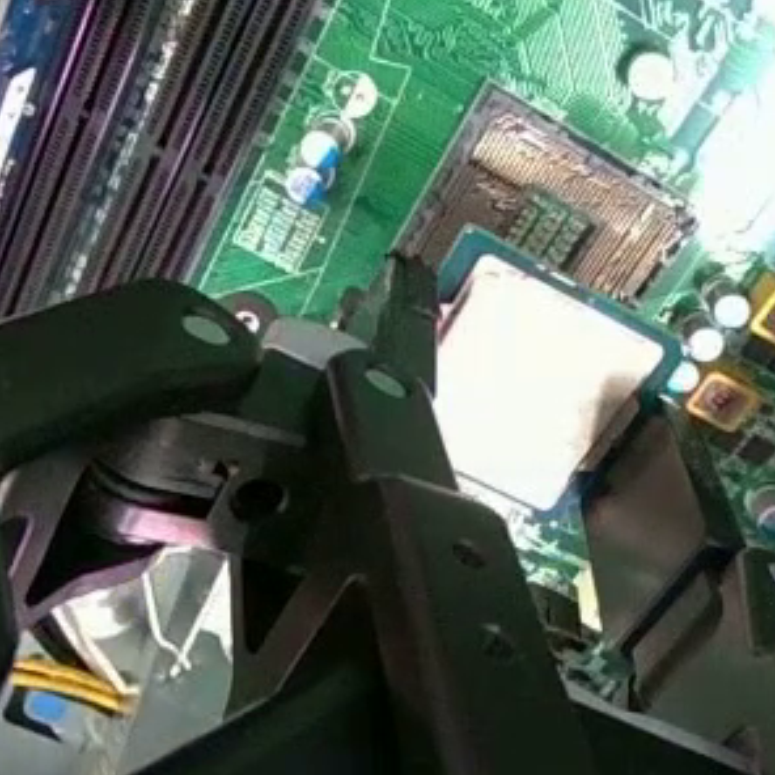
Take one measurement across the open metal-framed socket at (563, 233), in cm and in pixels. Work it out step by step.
True span ≈ 4.1 cm
Edge pixels: (442, 161), (647, 282)
Apparent span = sqrt((647 - 442)^2 + (282 - 161)^2) = 238 px
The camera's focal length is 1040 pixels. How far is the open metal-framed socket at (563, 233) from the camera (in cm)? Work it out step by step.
Depth = focal length * true span / apparent span = 1040 * 4.1 / 238 = 17.9 cm
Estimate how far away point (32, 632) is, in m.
0.21
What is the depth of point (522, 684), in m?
0.08
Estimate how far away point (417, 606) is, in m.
0.08
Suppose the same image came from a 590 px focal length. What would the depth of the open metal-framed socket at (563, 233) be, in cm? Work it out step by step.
Depth = focal length * true span / apparent span = 590 * 4.1 / 238 = 10.2 cm
